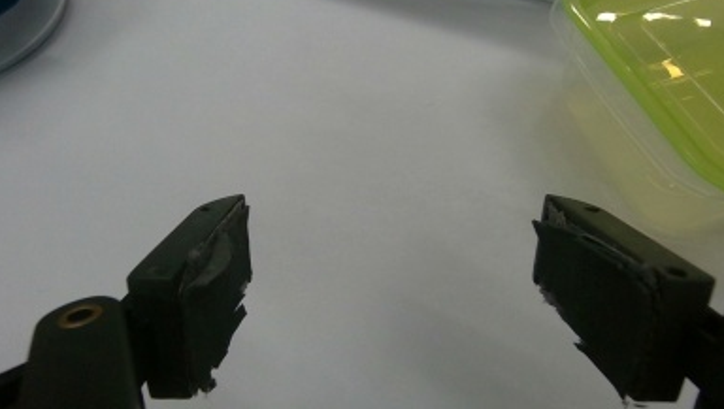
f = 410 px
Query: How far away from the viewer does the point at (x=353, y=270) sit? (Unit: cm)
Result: ~16.0 centimetres
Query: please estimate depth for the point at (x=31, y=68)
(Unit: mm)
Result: ~235 millimetres
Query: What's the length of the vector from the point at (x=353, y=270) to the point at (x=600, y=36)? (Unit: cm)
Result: ~12.2 centimetres
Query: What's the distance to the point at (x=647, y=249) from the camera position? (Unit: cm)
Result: ~7.3 centimetres
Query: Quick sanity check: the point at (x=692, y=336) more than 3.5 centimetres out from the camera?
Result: yes
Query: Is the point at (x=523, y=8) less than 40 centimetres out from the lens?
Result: yes
